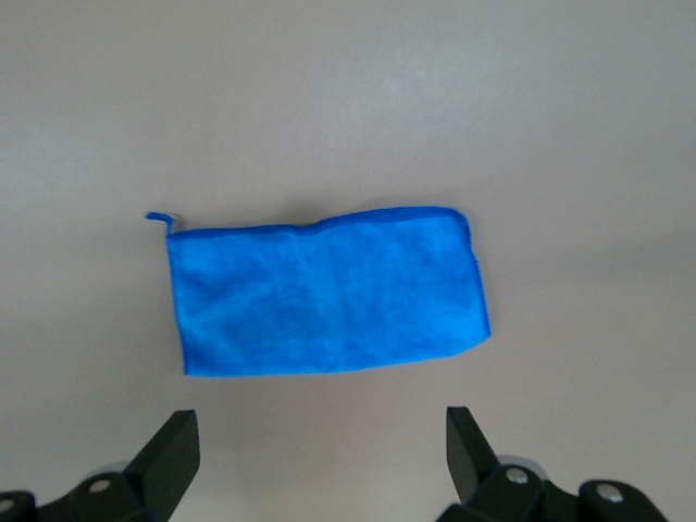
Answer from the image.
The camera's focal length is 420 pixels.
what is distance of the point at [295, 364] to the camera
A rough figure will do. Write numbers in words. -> forty-one centimetres
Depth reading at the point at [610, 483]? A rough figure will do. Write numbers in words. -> ten centimetres
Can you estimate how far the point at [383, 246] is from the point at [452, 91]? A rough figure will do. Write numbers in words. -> fourteen centimetres
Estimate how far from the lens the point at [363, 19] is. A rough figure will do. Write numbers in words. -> thirty-three centimetres
